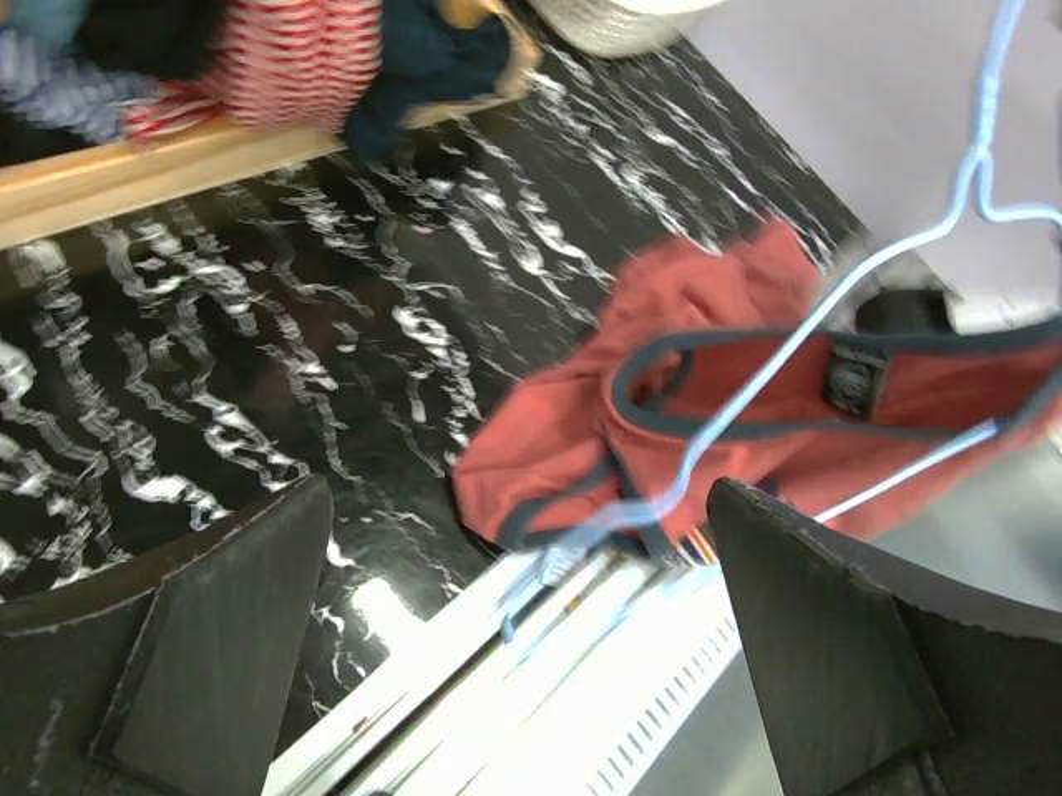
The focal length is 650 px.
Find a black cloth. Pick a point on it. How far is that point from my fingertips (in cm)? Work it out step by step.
Where the fingertips would meet: at (525, 488), depth ≈ 14.9 cm
Black cloth: at (160, 40), depth ≈ 36.3 cm
Ahead = object depth - fingertip depth = 36.3 - 14.9 = 21.4 cm
Right of the fingertips ≈ -21.1 cm
Down from the fingertips ≈ -22.6 cm
Straight-line distance = √(ahead² + right² + down²) = √(21.4² + (-21.1)² + (-22.6)²) = 37.6 cm
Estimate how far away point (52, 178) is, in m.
0.414
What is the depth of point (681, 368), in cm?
49.6
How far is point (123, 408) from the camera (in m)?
0.418
